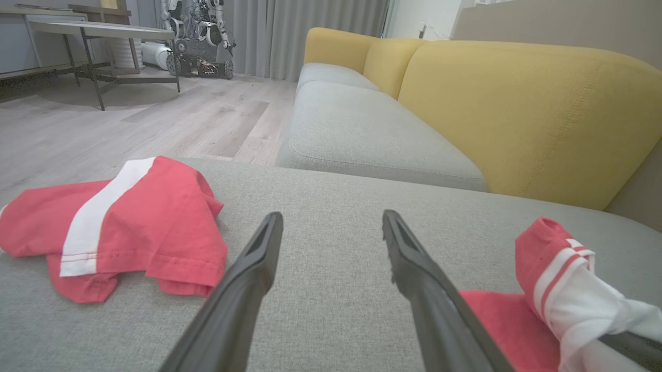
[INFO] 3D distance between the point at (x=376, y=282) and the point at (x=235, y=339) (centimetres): 20.2
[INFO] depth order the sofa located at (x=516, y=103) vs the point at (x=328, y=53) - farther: point at (x=328, y=53)
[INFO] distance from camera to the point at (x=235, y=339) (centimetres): 5.9
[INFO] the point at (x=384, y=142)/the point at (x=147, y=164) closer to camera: point at (x=147, y=164)
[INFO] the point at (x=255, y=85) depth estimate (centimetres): 286.4
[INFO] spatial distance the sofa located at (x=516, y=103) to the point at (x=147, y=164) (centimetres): 82.7
